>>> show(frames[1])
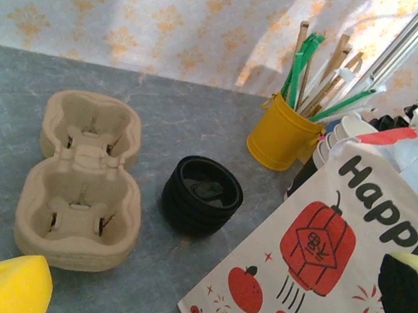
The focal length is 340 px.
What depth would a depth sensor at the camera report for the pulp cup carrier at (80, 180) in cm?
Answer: 33.6
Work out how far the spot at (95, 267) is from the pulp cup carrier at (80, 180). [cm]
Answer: 8.9
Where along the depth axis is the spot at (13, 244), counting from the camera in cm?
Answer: 32.3
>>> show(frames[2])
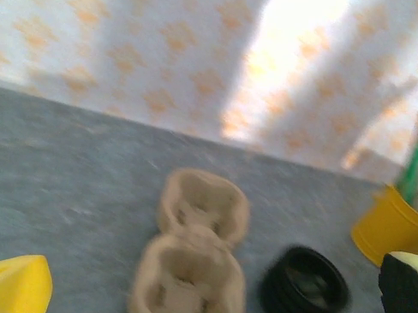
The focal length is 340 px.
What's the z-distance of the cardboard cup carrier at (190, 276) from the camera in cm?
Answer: 36.7
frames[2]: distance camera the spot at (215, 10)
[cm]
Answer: 51.4
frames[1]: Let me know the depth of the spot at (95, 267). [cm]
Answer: 29.2
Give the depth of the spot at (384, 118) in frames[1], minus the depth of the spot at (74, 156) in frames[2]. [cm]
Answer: 8.5
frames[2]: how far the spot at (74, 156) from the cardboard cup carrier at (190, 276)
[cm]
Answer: 25.0
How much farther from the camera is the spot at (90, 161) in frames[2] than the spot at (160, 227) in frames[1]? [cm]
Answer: 8.0
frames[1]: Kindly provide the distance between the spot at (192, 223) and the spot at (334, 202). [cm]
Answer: 21.5
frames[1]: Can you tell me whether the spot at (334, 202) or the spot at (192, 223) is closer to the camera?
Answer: spot at (334, 202)
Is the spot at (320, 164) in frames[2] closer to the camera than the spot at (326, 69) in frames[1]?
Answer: no
